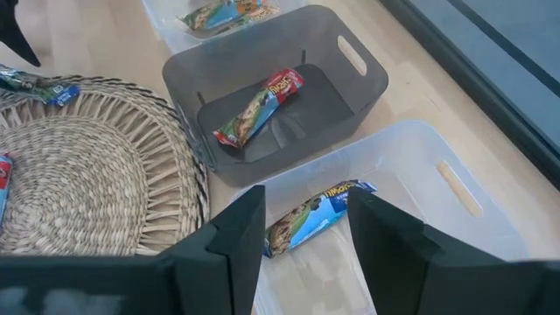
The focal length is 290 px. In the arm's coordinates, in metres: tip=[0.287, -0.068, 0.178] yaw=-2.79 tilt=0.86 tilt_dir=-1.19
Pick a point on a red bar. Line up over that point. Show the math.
Red bar: pixel (258, 104)
Where the gripper would land: (297, 271)
Gap right in the image ≈ -0.039 m
Gap up in the image ≈ 0.177 m
Image right, in the arm's axes = (cos(yaw), sin(yaw)) = (cos(-2.79), sin(-2.79)) = (-0.939, -0.344)
Image up, in the arm's axes = (-sin(yaw), cos(yaw)) = (0.344, -0.939)
Move = gap right × image right + gap up × image up = -0.039 × (-0.939, -0.344) + 0.177 × (0.344, -0.939) = (0.098, -0.153) m
Target = tip + move = (0.287, -0.068) + (0.098, -0.153) = (0.385, -0.221) m
Length of the move = √(0.098² + (-0.153)²) = 0.182 m
Already lined up (within 0.02 m)? 0.182 ≥ 0.02, so no
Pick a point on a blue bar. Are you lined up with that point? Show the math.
Blue bar: pixel (319, 214)
Where the gripper would land: (297, 271)
Gap right in the image ≈ 0.023 m
Gap up in the image ≈ 0.048 m
Image right, in the arm's axes = (cos(yaw), sin(yaw)) = (cos(-2.79), sin(-2.79)) = (-0.939, -0.344)
Image up, in the arm's axes = (-sin(yaw), cos(yaw)) = (0.344, -0.939)
Move = gap right × image right + gap up × image up = 0.023 × (-0.939, -0.344) + 0.048 × (0.344, -0.939) = (-0.005, -0.053) m
Target = tip + move = (0.287, -0.068) + (-0.005, -0.053) = (0.282, -0.121) m
Length of the move = √((-0.005)² + (-0.053)²) = 0.053 m
Lined up (within 0.02 m)? 0.053 ≥ 0.02, so no
